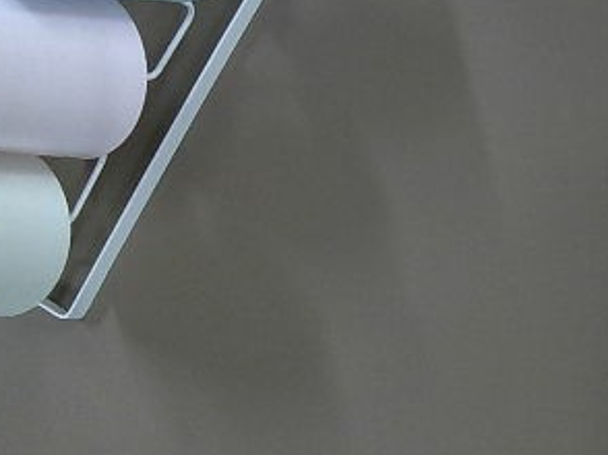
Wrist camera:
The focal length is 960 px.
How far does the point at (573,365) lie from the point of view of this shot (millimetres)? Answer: approx. 431 millimetres
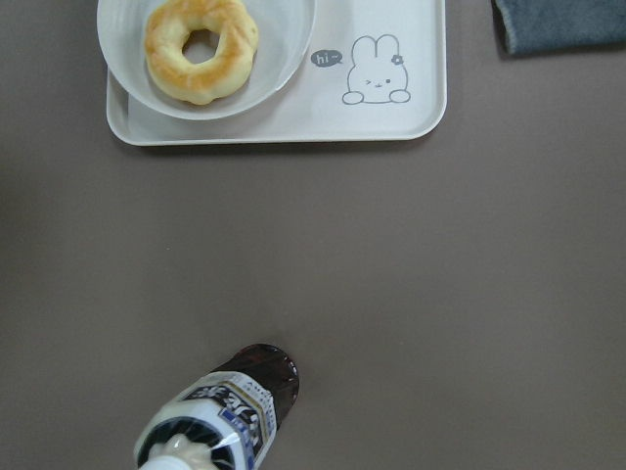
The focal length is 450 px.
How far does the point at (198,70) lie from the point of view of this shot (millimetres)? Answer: approx. 390 millimetres
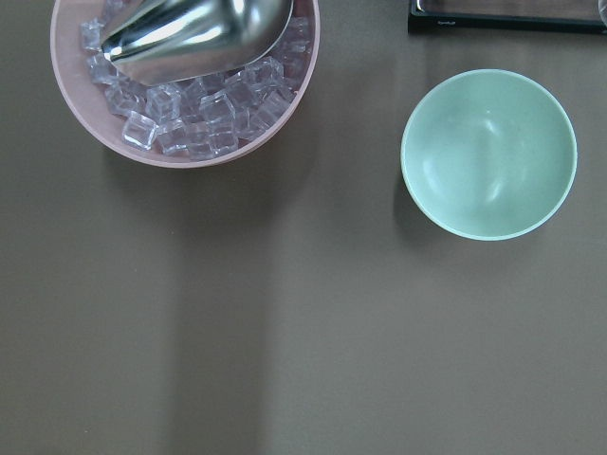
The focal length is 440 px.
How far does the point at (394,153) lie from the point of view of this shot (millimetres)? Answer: approx. 408 millimetres
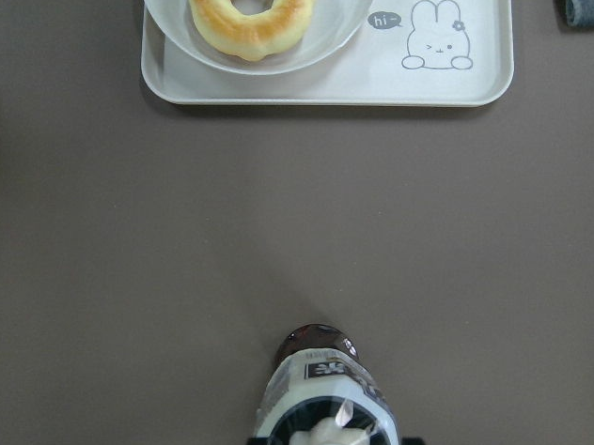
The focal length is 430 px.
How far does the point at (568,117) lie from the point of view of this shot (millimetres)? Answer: approx. 364 millimetres
